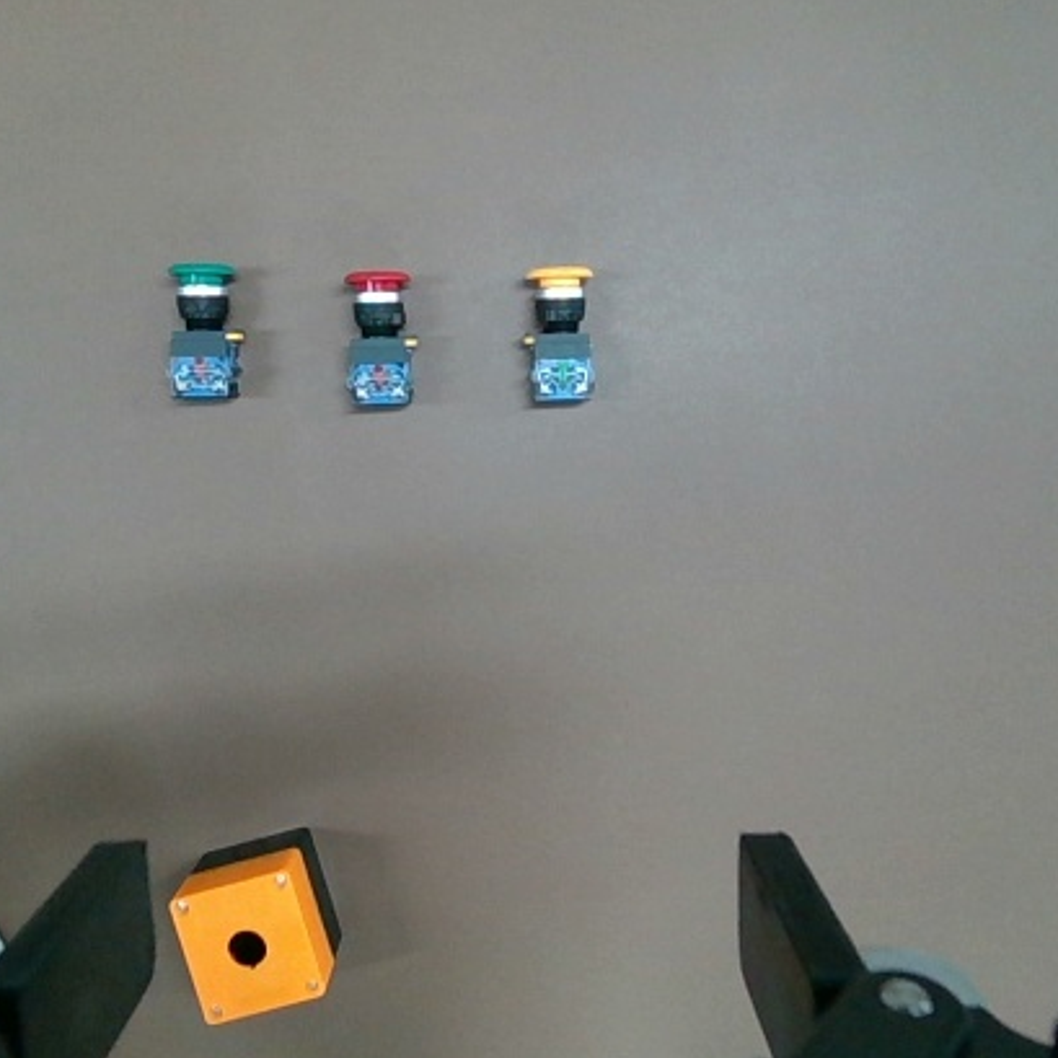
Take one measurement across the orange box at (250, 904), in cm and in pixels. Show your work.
True size: about 9.8 cm
Opposite edges: (232, 846), (281, 1004)
Size in the image = sqrt((281 - 232)^2 + (1004 - 846)^2) = 165 px
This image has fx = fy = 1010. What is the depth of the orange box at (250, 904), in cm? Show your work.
Distance = focal length * true size / size in the image = 1010 * 9.8 / 165 = 60.0 cm
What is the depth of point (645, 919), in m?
0.636
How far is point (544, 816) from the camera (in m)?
0.631
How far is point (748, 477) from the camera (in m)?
0.613
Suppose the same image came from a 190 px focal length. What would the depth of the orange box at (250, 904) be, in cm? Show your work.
Distance = focal length * true size / size in the image = 190 * 9.8 / 165 = 11.3 cm
